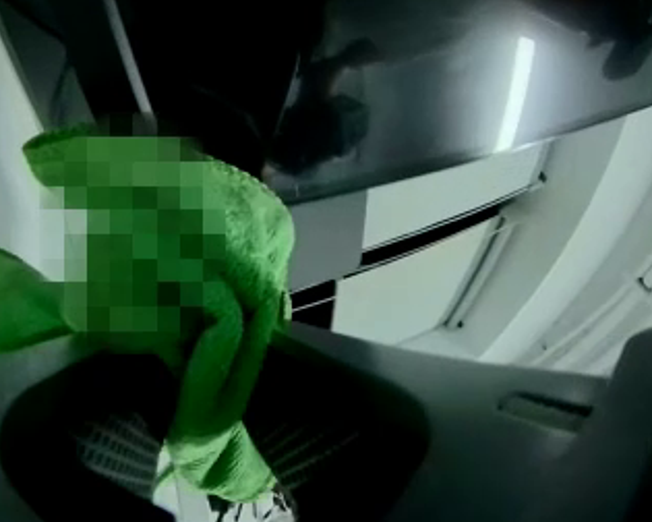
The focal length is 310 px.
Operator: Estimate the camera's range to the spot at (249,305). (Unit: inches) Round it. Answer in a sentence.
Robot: The distance between the lens and the spot at (249,305) is 4 inches.
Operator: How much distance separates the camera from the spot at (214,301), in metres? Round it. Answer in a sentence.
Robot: From the lens, the spot at (214,301) is about 0.08 metres away.
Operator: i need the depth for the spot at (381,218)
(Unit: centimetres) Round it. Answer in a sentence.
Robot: The spot at (381,218) appears at a camera distance of 71 centimetres.
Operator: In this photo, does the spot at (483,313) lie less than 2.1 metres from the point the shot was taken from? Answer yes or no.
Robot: Yes
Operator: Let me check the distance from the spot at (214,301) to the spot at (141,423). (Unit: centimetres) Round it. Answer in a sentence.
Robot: Measured point to point, the spot at (214,301) and the spot at (141,423) are 4 centimetres apart.
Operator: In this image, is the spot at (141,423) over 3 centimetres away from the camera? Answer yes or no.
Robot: Yes
